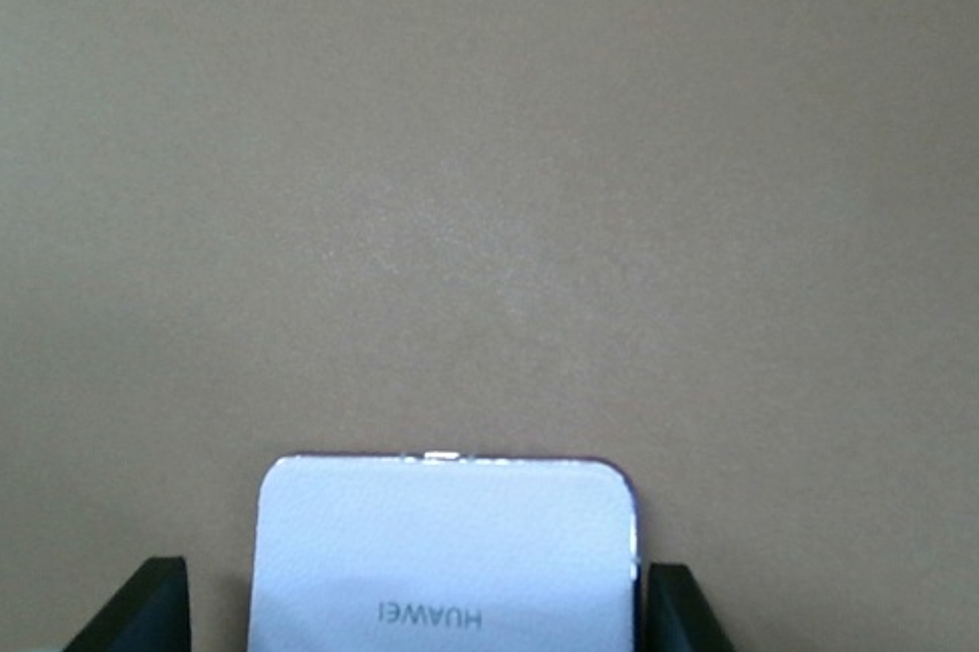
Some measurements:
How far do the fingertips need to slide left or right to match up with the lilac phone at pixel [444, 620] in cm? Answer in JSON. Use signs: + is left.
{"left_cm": -0.4}

